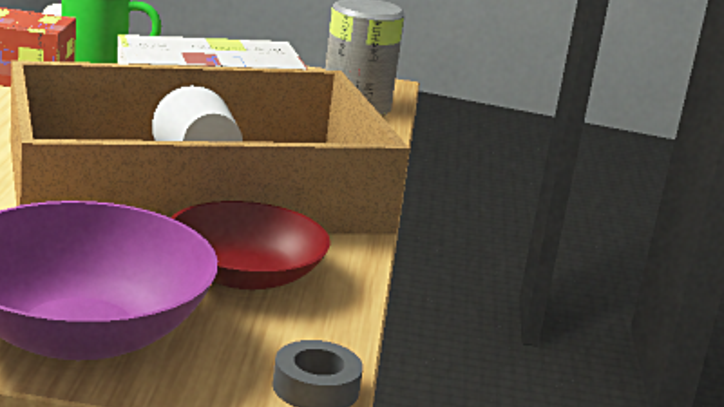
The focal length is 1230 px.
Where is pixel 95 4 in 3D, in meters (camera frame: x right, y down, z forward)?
(-0.282, -0.210, 1.286)

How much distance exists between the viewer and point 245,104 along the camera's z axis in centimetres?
112.9

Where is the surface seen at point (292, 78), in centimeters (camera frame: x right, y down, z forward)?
(-6.5, -11.5, 113.2)

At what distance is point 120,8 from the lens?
1303 mm

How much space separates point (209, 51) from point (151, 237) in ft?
1.28

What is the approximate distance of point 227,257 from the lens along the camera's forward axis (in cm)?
91.7

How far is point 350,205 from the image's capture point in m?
0.98

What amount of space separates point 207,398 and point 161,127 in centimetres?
33.7

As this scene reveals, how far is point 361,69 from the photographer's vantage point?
1240 mm

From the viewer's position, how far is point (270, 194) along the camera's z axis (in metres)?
0.96

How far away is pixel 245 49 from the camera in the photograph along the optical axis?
122.4 cm

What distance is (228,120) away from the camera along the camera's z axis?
968 millimetres

